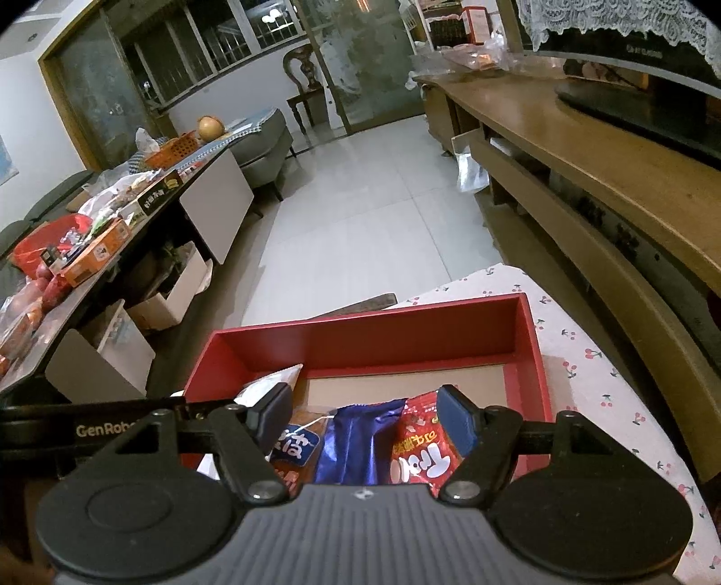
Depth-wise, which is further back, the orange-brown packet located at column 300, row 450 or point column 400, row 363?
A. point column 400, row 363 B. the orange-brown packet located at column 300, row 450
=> A. point column 400, row 363
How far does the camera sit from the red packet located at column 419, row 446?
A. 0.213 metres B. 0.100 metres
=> A. 0.213 metres
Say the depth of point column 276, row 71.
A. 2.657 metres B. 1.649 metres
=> A. 2.657 metres
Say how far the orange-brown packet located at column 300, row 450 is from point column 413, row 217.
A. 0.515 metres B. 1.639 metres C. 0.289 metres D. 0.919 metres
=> D. 0.919 metres
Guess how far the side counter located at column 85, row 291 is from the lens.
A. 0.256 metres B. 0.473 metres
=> B. 0.473 metres
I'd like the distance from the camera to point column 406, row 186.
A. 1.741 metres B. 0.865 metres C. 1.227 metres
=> C. 1.227 metres
